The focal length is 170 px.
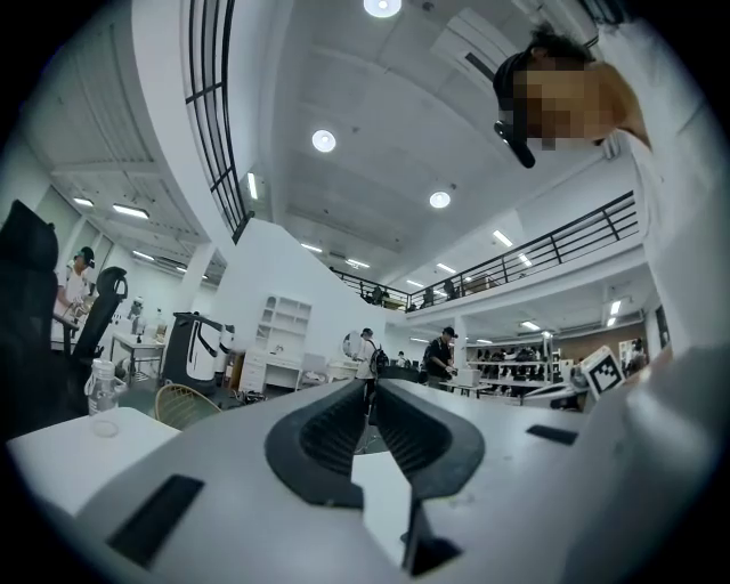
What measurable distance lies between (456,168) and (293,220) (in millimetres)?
6609

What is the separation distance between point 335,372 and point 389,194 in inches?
213.95

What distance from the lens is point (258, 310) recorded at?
3.168 metres

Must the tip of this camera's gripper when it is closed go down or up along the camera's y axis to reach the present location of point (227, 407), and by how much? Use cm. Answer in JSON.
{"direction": "down", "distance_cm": 145.1}

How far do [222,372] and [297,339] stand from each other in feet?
5.037

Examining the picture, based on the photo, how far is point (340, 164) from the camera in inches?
174.60

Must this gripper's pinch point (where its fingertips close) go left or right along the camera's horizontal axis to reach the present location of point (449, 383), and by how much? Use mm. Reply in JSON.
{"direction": "right", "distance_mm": 1387}

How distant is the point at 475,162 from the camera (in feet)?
11.567

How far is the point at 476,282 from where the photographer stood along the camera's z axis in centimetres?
440.7

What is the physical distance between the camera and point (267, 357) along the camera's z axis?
2.671 meters

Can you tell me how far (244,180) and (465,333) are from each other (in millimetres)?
8730

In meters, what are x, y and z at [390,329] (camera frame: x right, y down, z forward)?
(0.996, 1.567, 7.264)

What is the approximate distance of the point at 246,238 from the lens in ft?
11.636

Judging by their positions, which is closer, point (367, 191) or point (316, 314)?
point (316, 314)

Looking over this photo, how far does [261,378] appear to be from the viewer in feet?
8.243

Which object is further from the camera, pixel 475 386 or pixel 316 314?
pixel 316 314

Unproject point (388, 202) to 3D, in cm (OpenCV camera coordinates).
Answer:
(72.2, -314.4, 553.0)

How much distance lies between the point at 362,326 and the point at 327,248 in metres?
5.790

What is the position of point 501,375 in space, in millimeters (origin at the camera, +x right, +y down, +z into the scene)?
(3324, 2069, 3386)

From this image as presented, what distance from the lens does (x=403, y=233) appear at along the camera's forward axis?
6.796m

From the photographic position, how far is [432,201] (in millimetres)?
4035

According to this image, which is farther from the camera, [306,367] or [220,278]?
[220,278]

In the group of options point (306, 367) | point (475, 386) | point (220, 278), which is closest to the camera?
point (475, 386)

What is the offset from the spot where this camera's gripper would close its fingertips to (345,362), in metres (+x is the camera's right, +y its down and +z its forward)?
(-0.487, 1.426, 3.380)

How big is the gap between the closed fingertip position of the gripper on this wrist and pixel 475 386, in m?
3.117

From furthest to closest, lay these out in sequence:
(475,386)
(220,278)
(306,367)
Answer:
1. (220,278)
2. (306,367)
3. (475,386)

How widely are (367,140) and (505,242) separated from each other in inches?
236.66
